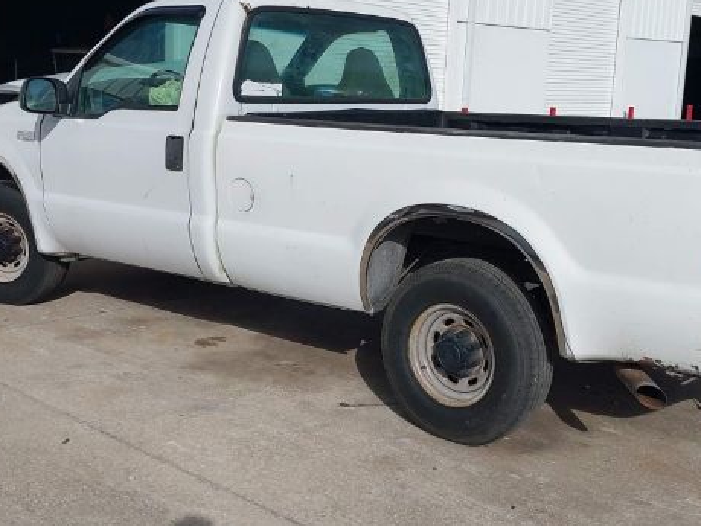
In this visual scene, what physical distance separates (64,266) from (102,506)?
3.03m

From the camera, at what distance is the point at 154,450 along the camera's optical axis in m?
4.54

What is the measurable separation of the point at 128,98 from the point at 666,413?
3370 mm

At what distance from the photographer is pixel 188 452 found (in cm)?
453

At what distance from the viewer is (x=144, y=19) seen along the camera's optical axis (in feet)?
19.1

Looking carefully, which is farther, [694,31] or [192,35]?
[694,31]

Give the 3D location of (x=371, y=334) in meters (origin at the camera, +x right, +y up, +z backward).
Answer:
(0.13, -0.45, -6.54)

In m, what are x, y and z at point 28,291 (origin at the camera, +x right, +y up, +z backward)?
(-2.05, -0.18, -6.74)

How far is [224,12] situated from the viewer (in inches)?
214

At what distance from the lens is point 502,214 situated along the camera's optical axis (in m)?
4.26

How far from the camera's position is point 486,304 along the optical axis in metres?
4.36

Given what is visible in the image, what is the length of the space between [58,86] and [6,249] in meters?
1.32

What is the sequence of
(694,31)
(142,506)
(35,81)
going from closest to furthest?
1. (142,506)
2. (35,81)
3. (694,31)

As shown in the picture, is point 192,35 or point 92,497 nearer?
point 92,497

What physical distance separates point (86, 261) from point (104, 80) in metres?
2.69

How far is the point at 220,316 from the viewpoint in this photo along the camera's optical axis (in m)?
6.79

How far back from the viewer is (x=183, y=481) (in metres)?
4.23

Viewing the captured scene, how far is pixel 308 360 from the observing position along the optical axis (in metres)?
5.89

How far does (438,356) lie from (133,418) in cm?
146

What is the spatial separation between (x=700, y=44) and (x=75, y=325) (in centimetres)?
2459

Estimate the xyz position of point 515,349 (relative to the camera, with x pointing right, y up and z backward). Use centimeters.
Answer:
(69, -36, -430)

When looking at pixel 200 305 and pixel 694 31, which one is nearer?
pixel 200 305

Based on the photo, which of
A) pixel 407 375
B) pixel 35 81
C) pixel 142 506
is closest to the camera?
pixel 142 506
